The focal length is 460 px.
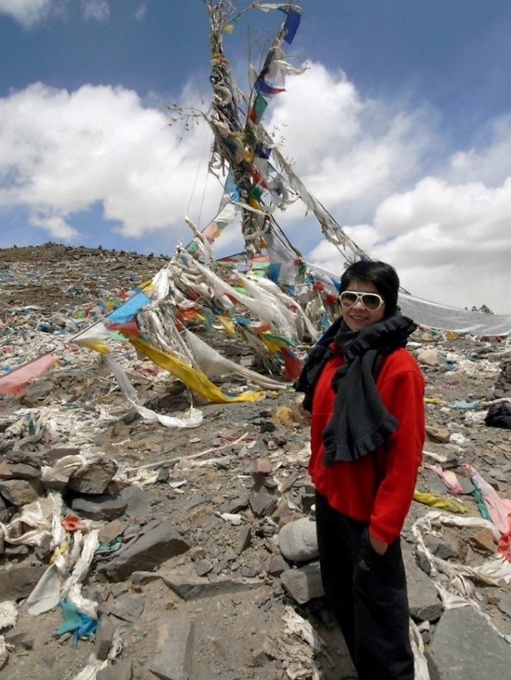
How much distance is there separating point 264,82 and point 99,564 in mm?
8272

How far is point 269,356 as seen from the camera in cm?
713

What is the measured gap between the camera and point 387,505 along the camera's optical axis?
164 centimetres

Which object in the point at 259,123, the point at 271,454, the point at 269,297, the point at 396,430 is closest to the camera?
the point at 396,430

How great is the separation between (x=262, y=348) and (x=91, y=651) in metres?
5.07

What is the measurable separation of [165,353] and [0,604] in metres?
3.55

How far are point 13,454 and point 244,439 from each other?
2020mm

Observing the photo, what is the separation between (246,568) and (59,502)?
135 cm

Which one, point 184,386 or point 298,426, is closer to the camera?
point 298,426

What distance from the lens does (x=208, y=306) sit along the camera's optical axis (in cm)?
670

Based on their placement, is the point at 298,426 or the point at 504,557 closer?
the point at 504,557

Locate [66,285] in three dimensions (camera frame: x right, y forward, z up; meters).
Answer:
(-6.14, 15.10, 1.76)

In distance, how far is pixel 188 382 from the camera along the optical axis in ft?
19.1

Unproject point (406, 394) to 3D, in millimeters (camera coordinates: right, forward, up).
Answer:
(538, 1643, -192)

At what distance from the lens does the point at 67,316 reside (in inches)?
465

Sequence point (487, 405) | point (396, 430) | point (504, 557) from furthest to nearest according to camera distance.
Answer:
point (487, 405)
point (504, 557)
point (396, 430)

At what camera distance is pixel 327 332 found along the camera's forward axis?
7.26 ft

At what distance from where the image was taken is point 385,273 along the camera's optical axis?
181 cm

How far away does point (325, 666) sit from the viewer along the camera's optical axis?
7.40 ft

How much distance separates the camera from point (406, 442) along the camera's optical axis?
64.4 inches

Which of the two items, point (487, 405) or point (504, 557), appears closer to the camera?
point (504, 557)

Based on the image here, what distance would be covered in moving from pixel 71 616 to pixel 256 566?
1051 mm

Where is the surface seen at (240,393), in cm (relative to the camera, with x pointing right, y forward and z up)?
(-21, 642, -74)
